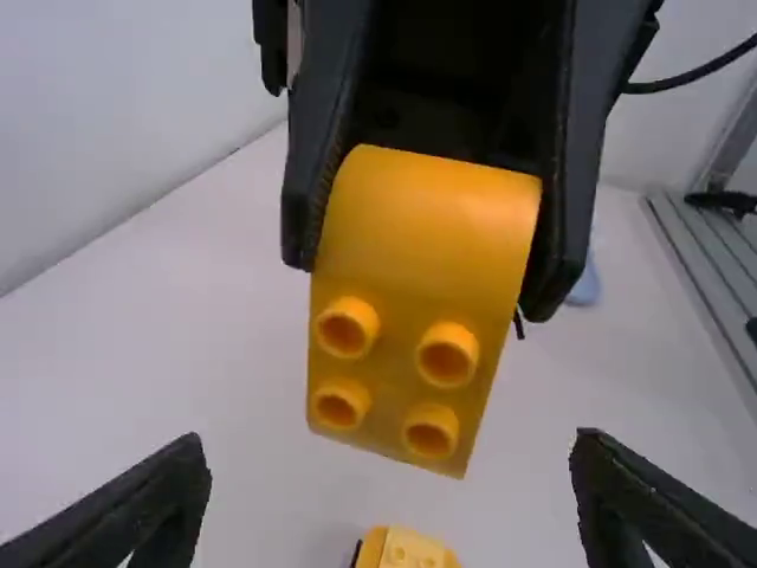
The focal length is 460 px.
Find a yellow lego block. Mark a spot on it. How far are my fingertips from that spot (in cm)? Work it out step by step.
Where the fingertips would meet: pixel (390, 456), depth ≈ 9.5 cm
Yellow lego block: pixel (427, 236), depth ≈ 6.6 cm
Ahead = object depth - fingertip depth = 6.6 - 9.5 = -2.9 cm
Right of the fingertips ≈ 0.5 cm
Down from the fingertips ≈ -4.2 cm
Total distance = √(ahead² + right² + down²) = √((-2.9)² + 0.5² + (-4.2)²) = 5.1 cm
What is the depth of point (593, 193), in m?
0.067
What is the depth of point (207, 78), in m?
0.629
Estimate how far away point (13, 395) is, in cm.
32.3
